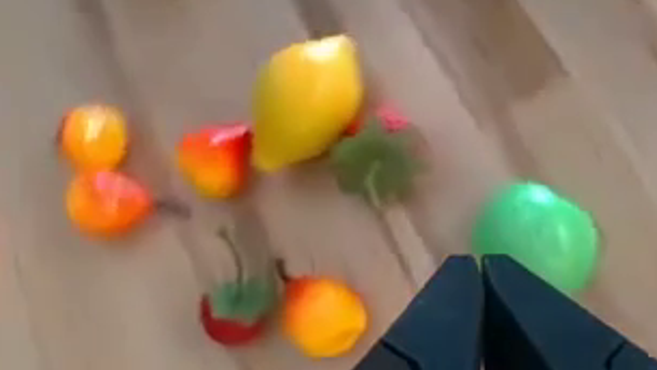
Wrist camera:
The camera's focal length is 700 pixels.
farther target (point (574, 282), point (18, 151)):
point (18, 151)
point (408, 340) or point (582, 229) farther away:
point (582, 229)
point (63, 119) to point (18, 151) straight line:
2.9 cm
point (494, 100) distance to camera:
28.7 cm
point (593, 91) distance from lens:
27.2 cm
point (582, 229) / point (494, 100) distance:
6.9 cm
